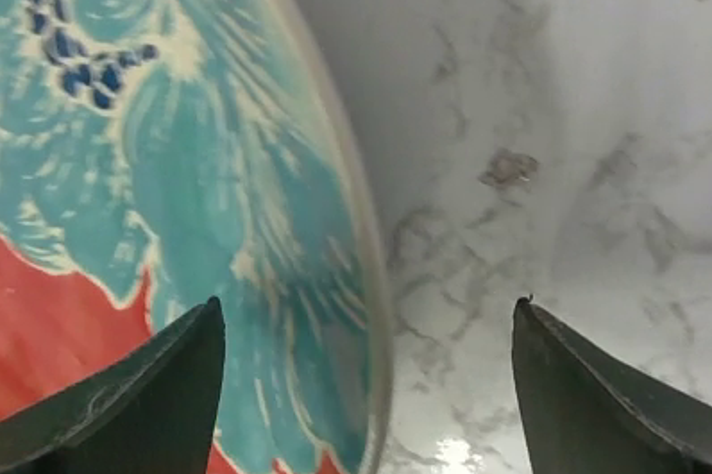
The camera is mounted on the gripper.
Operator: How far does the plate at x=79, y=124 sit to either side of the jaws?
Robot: 79 mm left.
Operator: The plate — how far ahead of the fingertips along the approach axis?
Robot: 64 mm.
